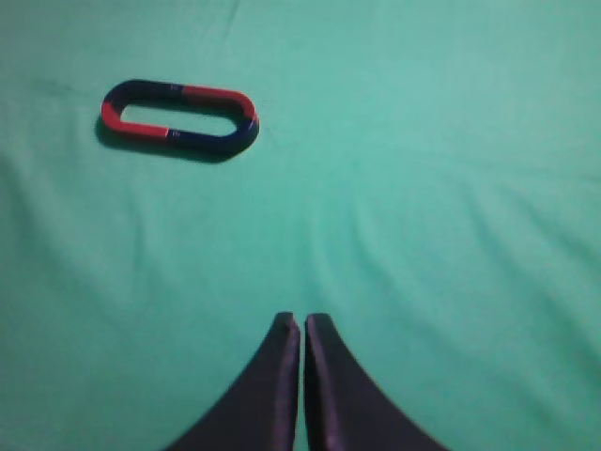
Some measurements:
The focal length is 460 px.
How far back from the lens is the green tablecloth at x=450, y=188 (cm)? 40.9
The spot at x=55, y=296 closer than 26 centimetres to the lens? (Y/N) N.
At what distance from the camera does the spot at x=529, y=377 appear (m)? 0.355
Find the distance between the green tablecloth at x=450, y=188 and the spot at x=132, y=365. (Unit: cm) 30.7
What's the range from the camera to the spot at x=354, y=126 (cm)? 44.1
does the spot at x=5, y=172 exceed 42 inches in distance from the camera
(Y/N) N.
